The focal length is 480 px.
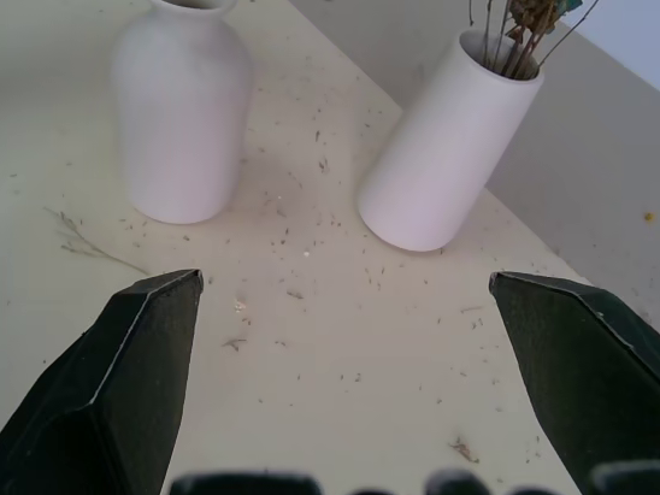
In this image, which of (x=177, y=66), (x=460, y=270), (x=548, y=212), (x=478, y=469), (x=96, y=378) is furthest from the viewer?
(x=548, y=212)

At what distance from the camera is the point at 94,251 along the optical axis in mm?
283

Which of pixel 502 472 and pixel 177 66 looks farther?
pixel 502 472

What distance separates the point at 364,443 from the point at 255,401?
0.210 feet

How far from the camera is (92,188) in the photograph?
12.13 inches

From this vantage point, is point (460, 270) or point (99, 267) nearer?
point (99, 267)

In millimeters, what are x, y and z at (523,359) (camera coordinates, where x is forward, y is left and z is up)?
(95, -38, -22)

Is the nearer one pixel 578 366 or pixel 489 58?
pixel 578 366

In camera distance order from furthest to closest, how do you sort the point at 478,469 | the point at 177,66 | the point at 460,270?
1. the point at 460,270
2. the point at 478,469
3. the point at 177,66

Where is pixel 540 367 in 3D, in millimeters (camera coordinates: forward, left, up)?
(89, -38, -22)

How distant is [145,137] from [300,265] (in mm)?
127

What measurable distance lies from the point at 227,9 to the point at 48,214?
0.558 ft

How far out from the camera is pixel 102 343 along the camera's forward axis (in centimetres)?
6.6

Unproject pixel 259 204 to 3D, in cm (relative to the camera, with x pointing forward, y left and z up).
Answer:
(34.4, 5.1, 3.2)

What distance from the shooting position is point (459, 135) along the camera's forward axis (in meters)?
0.28

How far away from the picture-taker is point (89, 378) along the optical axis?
6.0cm

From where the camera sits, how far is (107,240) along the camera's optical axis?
29.1 centimetres

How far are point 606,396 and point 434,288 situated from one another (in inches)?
10.90

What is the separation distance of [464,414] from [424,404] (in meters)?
0.03

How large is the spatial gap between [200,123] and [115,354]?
204 mm

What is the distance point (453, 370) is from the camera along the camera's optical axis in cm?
31.1

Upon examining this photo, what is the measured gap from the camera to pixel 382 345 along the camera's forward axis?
0.31 metres

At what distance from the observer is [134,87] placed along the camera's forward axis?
0.24m
